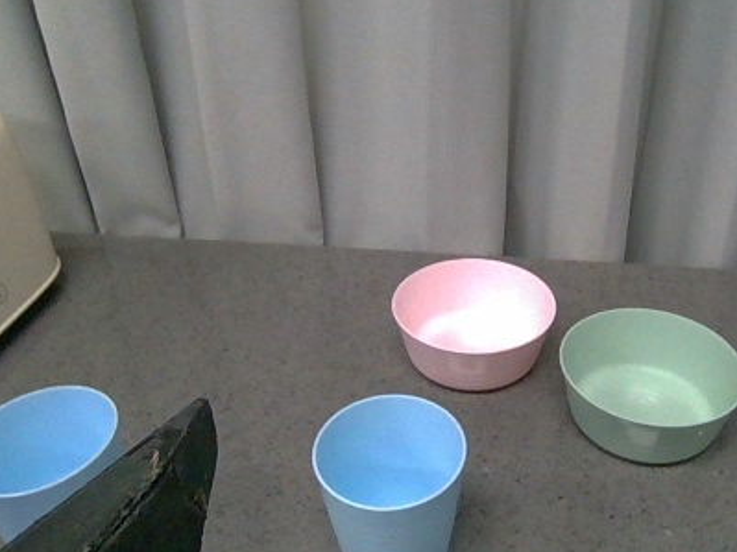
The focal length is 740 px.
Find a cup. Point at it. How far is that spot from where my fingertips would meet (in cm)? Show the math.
Where the fingertips would meet: at (500, 419), depth ~ 10.0 cm
Cup: at (390, 453), depth ~ 41.0 cm
Forward = object depth - fingertip depth = 41.0 - 10.0 = 31.0 cm
Right of the fingertips ~ -3.7 cm
Down from the fingertips ~ 8.8 cm
Straight-line distance = sqrt(forward**2 + right**2 + down**2) = sqrt(31.0**2 + (-3.7)**2 + 8.8**2) = 32.4 cm
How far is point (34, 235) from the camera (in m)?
0.602
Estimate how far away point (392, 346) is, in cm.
57.6
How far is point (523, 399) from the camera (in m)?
0.519
